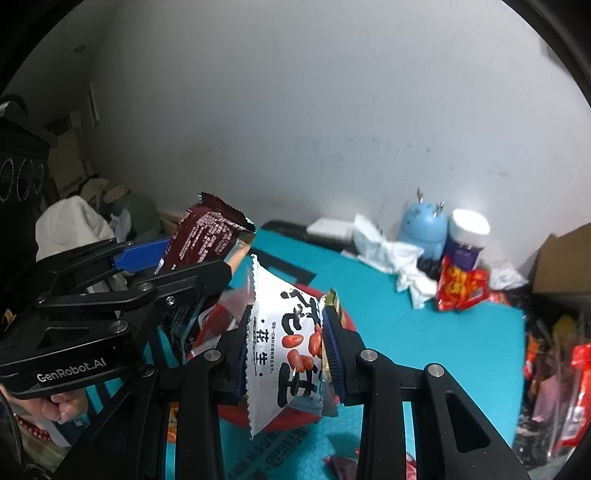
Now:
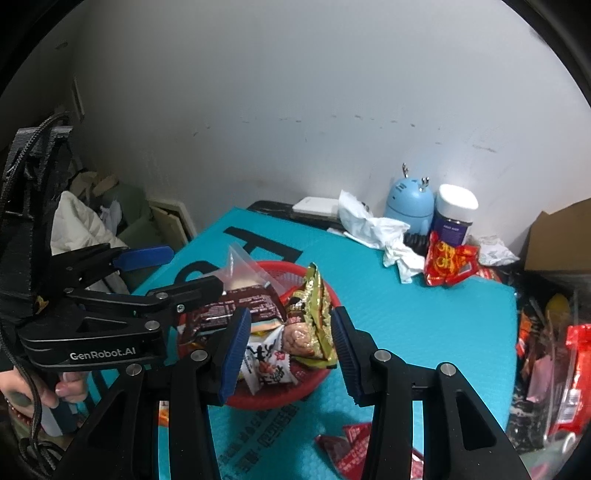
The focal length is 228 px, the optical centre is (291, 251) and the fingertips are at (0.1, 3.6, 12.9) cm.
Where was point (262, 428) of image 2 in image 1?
[271, 448]
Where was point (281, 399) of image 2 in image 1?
[291, 421]
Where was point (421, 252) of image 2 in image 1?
[434, 276]
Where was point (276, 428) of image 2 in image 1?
[286, 449]
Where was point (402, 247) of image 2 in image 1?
[415, 272]
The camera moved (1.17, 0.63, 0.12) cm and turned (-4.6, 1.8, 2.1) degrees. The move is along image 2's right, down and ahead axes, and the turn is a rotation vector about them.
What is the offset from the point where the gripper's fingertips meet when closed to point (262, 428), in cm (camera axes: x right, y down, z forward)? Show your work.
Match in image 1: (271, 448)
Lens distortion: too large to triangulate
Estimated depth ≈ 18.3 cm
Right of the camera ≈ -3.0 cm
Down from the camera ≈ 18.4 cm
Offset = (right, down, depth) - fingertips = (-3.0, 18.4, 18.3) - (0.1, 3.6, 12.9) = (-3.1, 14.8, 5.4) cm
Would the fingertips close on that exact spot? no
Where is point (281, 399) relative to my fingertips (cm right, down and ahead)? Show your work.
Match in image 1: (291, 421)
Lens distortion: too large to triangulate
Estimated depth ≈ 15.9 cm
Right of the camera ≈ -0.8 cm
Down from the camera ≈ 12.2 cm
Offset = (right, down, depth) - fingertips = (-0.8, 12.2, 15.9) - (0.1, 3.6, 12.9) = (-0.9, 8.6, 3.0) cm
Would the fingertips close on that exact spot? no
